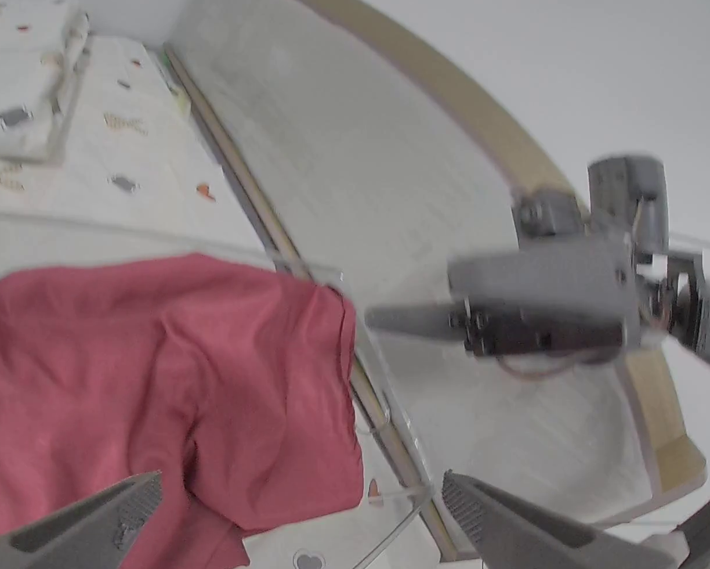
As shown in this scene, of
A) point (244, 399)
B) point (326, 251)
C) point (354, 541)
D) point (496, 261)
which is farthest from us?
point (326, 251)

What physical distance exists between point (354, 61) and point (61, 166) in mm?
442

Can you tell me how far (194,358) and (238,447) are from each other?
0.074 meters

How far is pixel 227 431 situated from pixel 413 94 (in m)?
0.453

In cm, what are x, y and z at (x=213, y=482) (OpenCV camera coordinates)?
(-9.3, 13.4, 16.2)

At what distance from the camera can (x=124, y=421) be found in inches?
4.79

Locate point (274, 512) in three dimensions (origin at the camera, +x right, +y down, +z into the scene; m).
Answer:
(-0.053, 0.164, 0.174)

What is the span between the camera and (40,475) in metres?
0.072

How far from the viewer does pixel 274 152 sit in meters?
0.504

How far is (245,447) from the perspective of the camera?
18.8cm

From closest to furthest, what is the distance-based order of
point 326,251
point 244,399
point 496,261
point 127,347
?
point 496,261 < point 127,347 < point 244,399 < point 326,251

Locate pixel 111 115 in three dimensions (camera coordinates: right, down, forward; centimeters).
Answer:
(-40.2, -31.7, 38.9)

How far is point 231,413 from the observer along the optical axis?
0.199 metres

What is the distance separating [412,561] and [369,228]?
1.566ft

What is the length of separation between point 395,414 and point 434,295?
0.580ft

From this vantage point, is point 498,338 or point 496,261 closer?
point 496,261

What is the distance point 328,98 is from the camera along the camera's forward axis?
17.54 inches

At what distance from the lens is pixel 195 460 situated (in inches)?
6.54

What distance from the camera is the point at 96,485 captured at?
95mm

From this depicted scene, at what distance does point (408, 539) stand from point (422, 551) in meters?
0.041

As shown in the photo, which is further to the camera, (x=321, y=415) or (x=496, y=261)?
(x=321, y=415)

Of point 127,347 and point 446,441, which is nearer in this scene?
point 127,347

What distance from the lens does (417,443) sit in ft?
1.304
